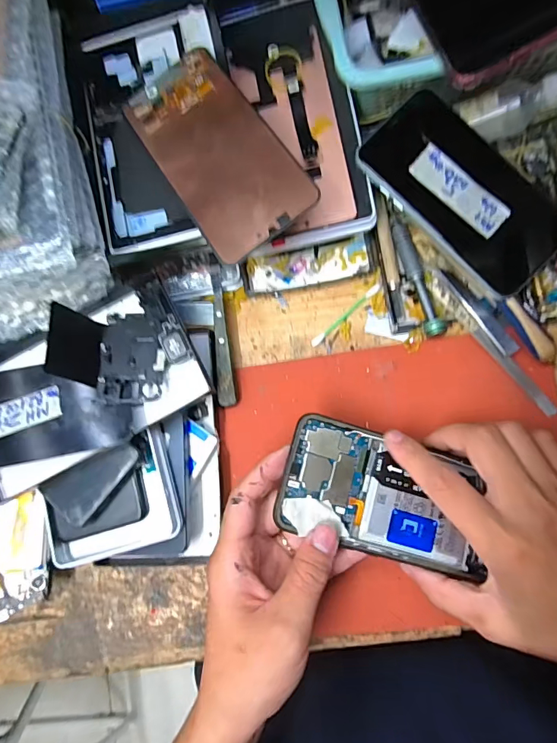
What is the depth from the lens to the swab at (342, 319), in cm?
34.4
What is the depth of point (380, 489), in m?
0.282
